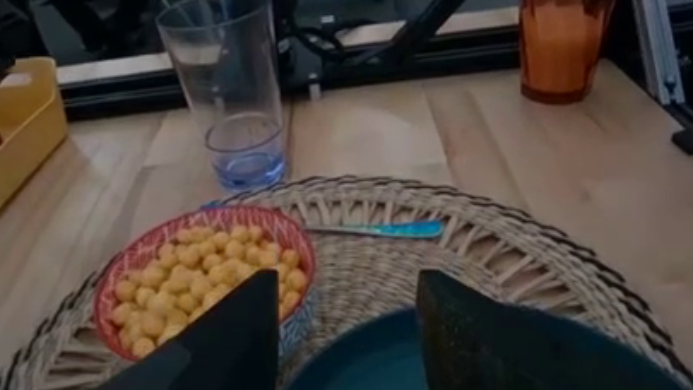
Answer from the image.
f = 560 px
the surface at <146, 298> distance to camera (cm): 28.7
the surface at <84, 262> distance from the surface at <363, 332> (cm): 24.5
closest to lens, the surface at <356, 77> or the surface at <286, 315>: surface at <286, 315>
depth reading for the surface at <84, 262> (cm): 40.6
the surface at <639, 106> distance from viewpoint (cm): 50.7
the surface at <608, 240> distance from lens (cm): 37.3
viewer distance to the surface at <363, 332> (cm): 27.6
